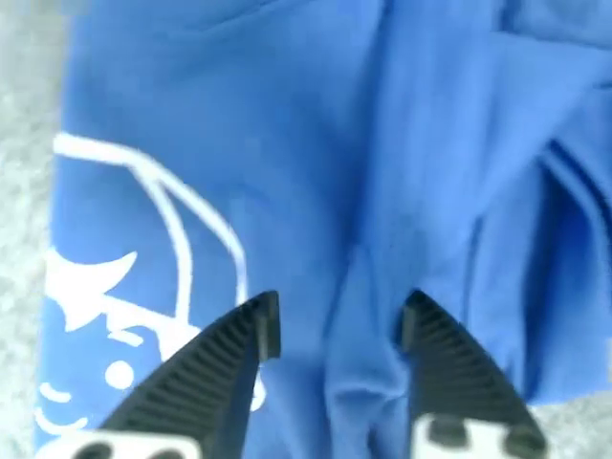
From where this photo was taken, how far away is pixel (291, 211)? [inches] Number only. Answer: 5.0
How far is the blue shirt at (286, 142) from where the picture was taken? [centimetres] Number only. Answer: 12.2
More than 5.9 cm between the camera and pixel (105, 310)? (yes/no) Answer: yes
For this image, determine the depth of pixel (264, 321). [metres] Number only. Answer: 0.117
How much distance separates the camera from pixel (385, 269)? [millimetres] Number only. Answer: 127
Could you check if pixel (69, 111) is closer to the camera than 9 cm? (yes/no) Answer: no
